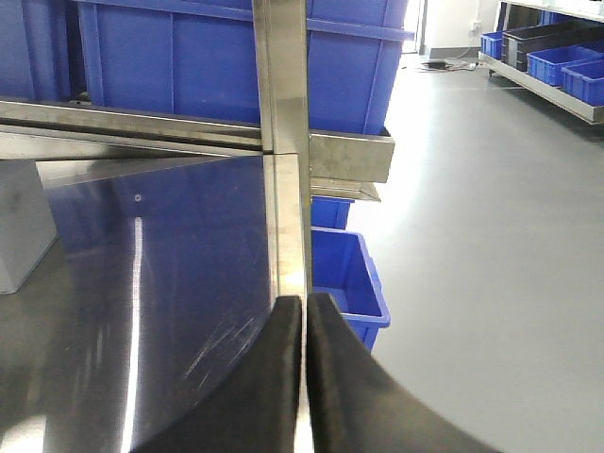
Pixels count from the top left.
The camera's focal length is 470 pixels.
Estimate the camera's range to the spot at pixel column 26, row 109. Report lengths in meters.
The depth is 0.650 meters.
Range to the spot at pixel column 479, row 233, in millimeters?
That's 1943 millimeters.
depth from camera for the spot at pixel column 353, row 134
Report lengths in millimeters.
Approximately 715 millimeters.
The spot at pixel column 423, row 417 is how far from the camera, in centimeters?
That's 6.6 centimeters.
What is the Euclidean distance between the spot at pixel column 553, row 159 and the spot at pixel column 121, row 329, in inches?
Roughly 109.5 inches in a straight line.
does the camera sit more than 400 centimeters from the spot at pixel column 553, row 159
No.
